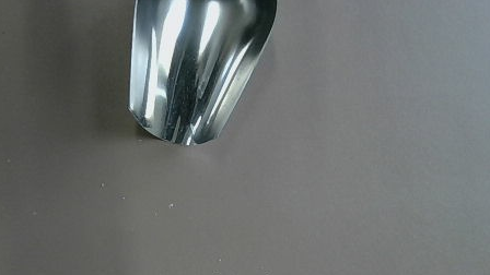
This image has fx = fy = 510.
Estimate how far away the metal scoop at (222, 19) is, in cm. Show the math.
Actual span ≈ 9.5 cm
Opposite edges: (135, 9), (272, 26)
Span in the image = sqrt((272 - 135)^2 + (26 - 9)^2) = 138 px
Distance = focal length * actual span / span in the image = 510 * 9.5 / 138 = 35.1 cm
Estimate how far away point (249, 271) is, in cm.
37.5
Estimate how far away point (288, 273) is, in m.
0.375
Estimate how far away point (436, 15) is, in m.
0.389
